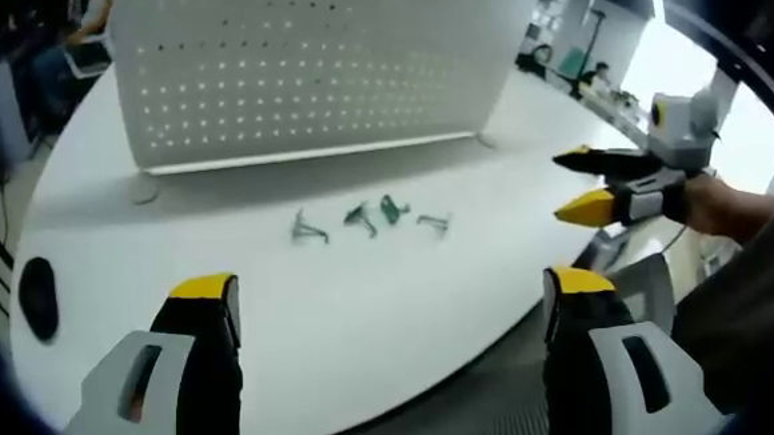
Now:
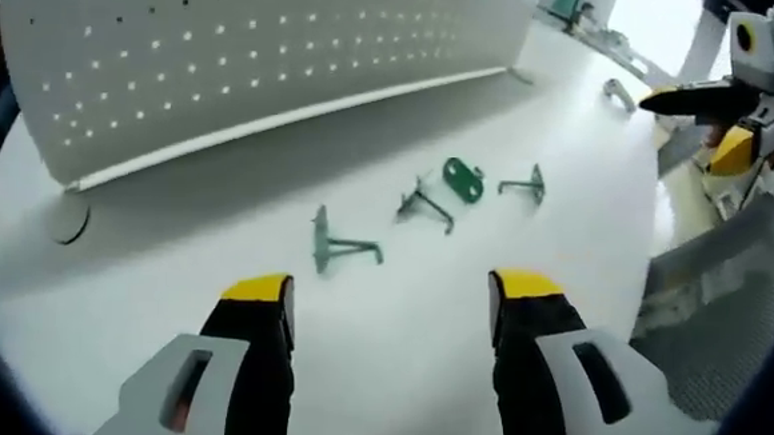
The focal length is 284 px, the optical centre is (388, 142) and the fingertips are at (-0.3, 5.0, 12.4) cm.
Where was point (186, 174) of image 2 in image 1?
[227, 179]
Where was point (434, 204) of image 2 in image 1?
[367, 220]
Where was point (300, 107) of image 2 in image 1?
[308, 149]
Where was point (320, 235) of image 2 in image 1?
[297, 222]
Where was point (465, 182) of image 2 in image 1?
[390, 211]
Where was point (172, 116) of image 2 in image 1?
[224, 145]
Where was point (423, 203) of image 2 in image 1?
[361, 218]
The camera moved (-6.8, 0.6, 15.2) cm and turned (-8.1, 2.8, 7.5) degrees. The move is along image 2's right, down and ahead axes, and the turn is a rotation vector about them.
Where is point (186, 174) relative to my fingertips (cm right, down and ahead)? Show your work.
Same point in image 1: (227, 179)
Lens distortion: too large to triangulate
Estimated depth ≈ 18.7 cm
Right of the camera ≈ -16.4 cm
Down from the camera ≈ 2.6 cm
Offset = (right, down, depth) - fingertips = (-16.4, 2.6, 18.7) - (-0.3, 5.0, 12.4) = (-16.1, -2.4, 6.3) cm
If I closed now, would that point be between the fingertips? no
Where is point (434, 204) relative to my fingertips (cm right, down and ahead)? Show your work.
Same point in image 1: (367, 220)
Lens distortion: small
Without the rotation = (367, 220) rotated by (8.1, -2.8, -7.5) degrees = (361, 181)
Shift in x = 361 - 434 = -73 px
Pixels from centre = 361 - 388 = -27 px
Depth = (focal length × move right - pixels from centre × move ahead) / shift = (284 × (-6.8) - (-27) × 15.2) / (-73) = (-1931.2 - (-410.4)) / (-73) = -1520.8 / (-73) = 20.8 cm
Right of the camera ≈ 3.5 cm
Down from the camera ≈ 4.7 cm
Offset = (right, down, depth) - fingertips = (3.5, 4.7, 20.8) - (-0.3, 5.0, 12.4) = (3.8, -0.3, 8.4) cm
If I closed now, would that point be between the fingertips? no
